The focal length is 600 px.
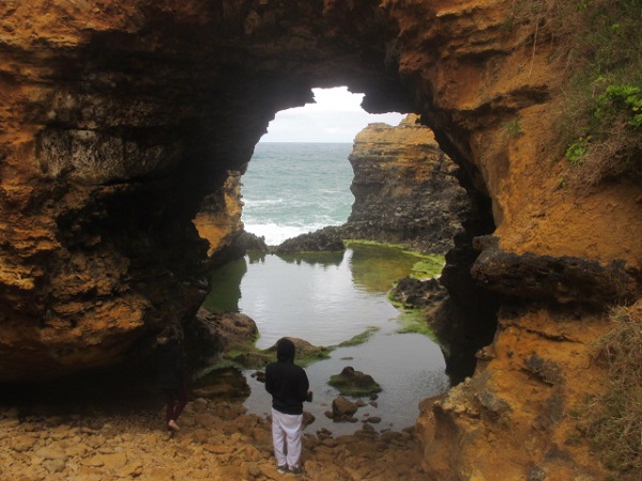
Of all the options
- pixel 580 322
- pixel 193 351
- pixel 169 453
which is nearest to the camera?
pixel 580 322

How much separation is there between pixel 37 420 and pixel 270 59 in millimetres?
6915

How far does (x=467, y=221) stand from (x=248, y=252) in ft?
67.6

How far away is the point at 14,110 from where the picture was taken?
8164 millimetres

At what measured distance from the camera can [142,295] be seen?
1038cm

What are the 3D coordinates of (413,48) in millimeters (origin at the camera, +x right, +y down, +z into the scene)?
(1367, -2837, 8828)

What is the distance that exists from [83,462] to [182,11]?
20.8ft

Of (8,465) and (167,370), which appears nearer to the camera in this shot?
(8,465)

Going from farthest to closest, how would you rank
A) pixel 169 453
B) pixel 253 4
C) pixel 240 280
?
pixel 240 280, pixel 253 4, pixel 169 453

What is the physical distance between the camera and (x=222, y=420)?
1010 centimetres

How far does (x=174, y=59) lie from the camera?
968 centimetres

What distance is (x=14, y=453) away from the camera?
743 centimetres

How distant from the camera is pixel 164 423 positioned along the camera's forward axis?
9570 mm

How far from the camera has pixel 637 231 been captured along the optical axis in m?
5.98

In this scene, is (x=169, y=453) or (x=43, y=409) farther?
(x=43, y=409)

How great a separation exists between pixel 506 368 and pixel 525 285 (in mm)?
918

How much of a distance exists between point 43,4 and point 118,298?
14.5 ft

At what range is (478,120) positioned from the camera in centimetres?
822

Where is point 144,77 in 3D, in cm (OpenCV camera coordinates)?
(-281, -260, 954)

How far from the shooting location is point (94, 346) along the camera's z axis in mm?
9219

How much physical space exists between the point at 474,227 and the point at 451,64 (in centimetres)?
576

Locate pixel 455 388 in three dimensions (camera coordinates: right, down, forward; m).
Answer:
(1.50, 1.65, 6.66)

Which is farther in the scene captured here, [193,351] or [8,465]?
[193,351]
